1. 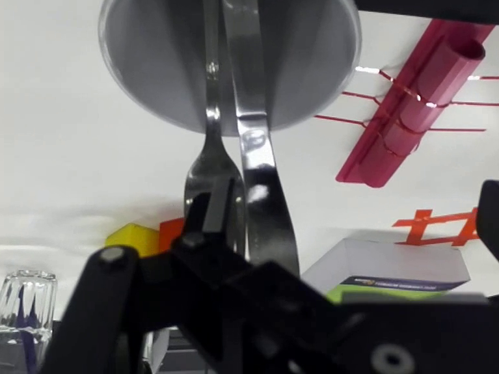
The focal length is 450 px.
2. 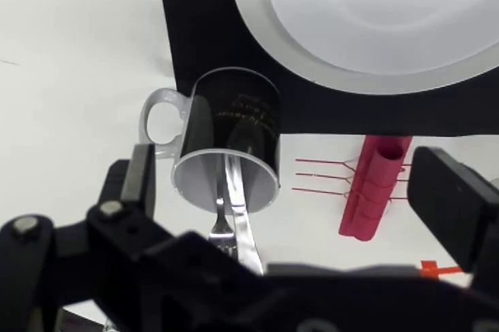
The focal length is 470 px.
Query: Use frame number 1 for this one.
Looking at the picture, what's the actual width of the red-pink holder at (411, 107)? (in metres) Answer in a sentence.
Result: The red-pink holder at (411, 107) has a width of 0.039 meters.
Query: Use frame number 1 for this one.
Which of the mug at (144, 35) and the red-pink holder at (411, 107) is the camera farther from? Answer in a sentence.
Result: Given the mug at (144, 35) and the red-pink holder at (411, 107), the farther one from the lens is the red-pink holder.
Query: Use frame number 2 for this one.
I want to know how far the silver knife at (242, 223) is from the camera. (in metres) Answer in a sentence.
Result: In camera coordinates, the silver knife at (242, 223) has a depth of 0.398 meters.
